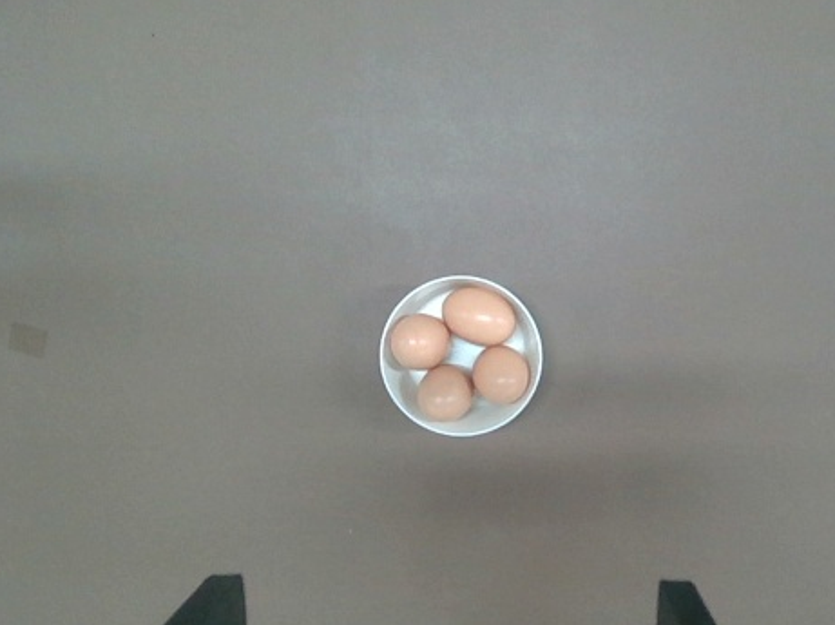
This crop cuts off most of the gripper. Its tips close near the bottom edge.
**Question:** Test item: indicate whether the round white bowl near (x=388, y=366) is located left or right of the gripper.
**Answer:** Left for the round white bowl near (x=388, y=366).

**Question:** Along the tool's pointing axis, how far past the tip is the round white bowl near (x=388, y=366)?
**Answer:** That'd be 14.2 in.

